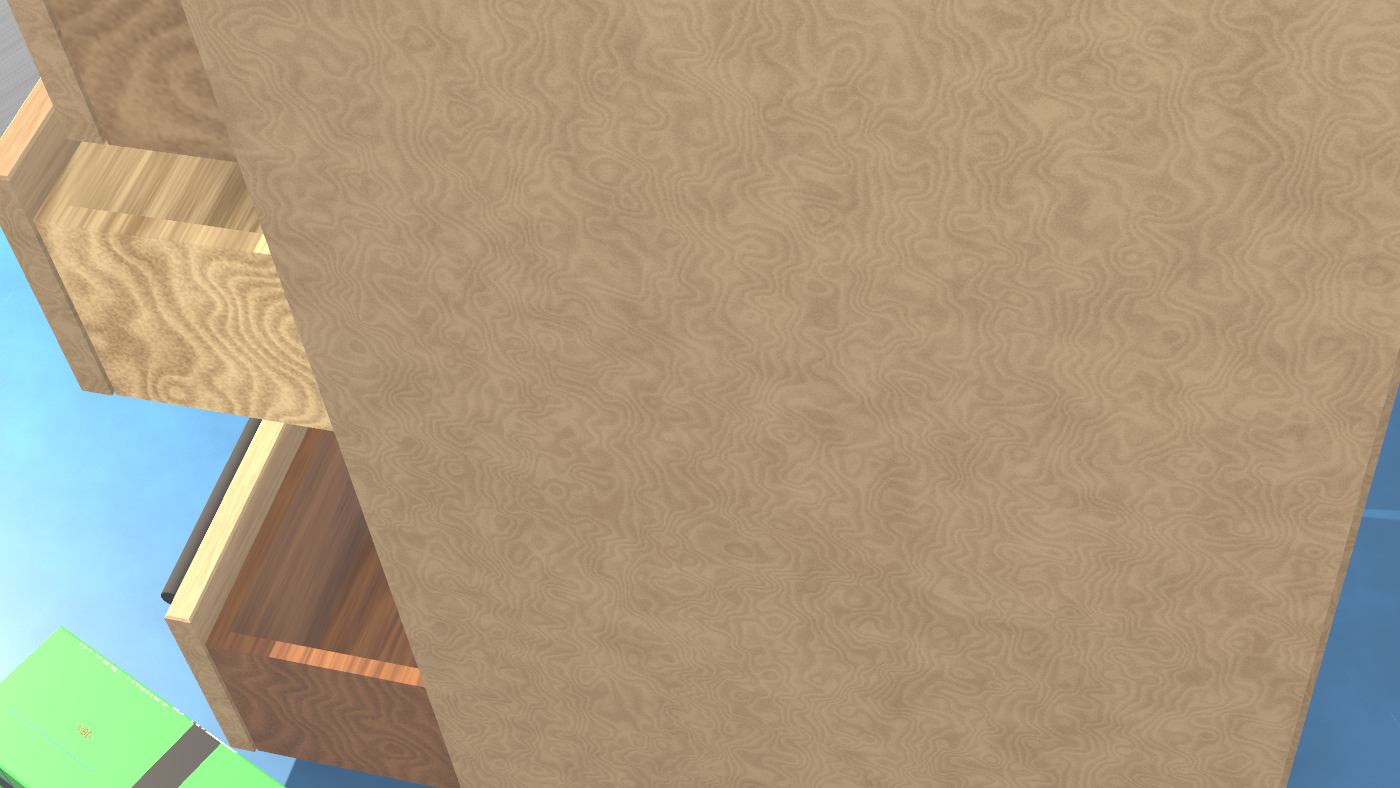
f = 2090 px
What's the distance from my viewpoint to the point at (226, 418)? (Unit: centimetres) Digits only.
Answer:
109
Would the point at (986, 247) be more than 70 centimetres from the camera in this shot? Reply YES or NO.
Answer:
NO
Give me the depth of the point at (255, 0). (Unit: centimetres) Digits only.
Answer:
52
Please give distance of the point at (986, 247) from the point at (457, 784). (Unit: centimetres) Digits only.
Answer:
48
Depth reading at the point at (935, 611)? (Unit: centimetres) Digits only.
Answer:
66
